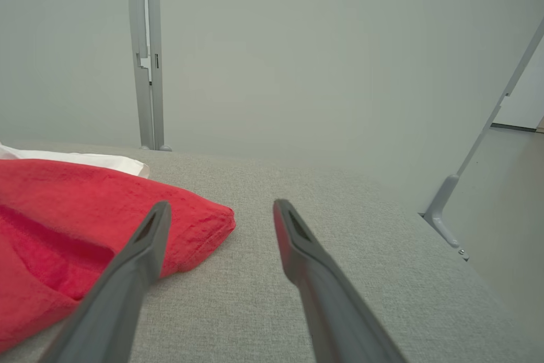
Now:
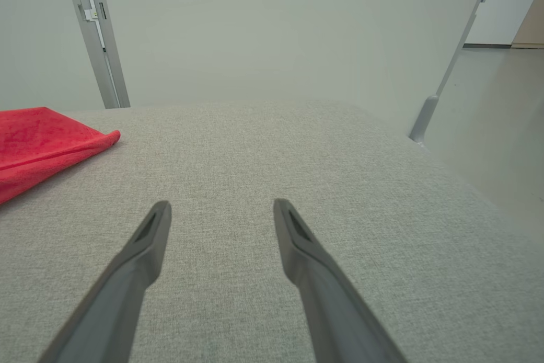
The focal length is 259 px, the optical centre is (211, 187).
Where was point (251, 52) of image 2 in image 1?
[282, 114]
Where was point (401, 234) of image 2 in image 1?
[410, 324]
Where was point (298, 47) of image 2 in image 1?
[327, 115]
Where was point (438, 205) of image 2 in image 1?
[448, 299]
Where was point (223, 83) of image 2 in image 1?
[252, 137]
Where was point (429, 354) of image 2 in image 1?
out of view
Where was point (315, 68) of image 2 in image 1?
[340, 136]
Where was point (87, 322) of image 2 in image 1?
on the gripper
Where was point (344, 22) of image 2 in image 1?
[372, 99]
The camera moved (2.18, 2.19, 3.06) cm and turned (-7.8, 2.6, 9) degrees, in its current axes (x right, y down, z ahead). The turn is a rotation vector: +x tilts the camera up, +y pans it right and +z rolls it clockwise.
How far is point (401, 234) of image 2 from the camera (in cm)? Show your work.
Match in image 1: (410, 324)
Lens distortion: too large to triangulate
Estimated depth ≈ 21.3 cm
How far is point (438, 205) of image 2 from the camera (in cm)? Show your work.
Match in image 1: (448, 299)
Lens distortion: too large to triangulate
Estimated depth ≈ 24.0 cm
